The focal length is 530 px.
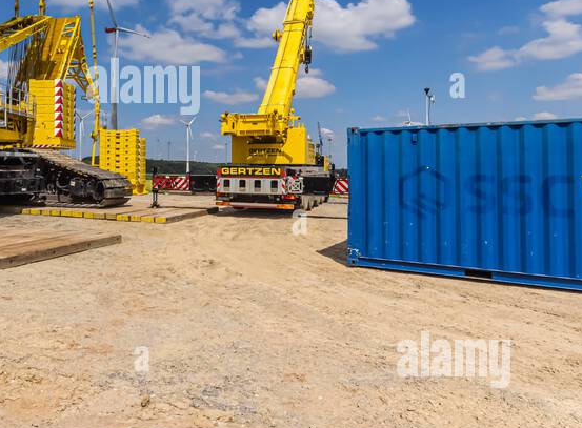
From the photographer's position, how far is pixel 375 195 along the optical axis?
403 inches

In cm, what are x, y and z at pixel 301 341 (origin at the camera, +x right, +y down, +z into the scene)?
(2, 125, 576)

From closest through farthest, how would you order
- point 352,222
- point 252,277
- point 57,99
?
point 252,277
point 352,222
point 57,99

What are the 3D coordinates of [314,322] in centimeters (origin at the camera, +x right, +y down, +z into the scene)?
(17, 119, 649)

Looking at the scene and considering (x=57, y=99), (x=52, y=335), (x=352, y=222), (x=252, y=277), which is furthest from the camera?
(x=57, y=99)

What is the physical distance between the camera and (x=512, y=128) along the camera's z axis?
9.52m

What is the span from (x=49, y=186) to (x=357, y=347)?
1332cm

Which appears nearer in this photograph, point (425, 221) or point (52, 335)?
point (52, 335)

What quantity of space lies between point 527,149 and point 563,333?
3464 millimetres

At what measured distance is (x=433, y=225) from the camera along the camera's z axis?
32.4 feet

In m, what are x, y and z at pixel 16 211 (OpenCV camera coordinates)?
(-8.08, 0.05, 14.26)

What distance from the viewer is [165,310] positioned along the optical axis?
6296 millimetres

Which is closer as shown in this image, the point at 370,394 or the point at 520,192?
the point at 370,394

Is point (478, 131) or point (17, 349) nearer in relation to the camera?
point (17, 349)

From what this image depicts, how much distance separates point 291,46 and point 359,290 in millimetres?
13213

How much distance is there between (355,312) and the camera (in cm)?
707

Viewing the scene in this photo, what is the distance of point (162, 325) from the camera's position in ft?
18.9

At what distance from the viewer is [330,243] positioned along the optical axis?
495 inches

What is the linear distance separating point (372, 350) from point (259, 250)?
17.7ft

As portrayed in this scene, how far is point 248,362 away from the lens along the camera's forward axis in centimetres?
501

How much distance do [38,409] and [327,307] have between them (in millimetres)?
4217

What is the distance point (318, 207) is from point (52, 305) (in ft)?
54.5

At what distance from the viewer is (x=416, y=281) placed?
9.36 metres
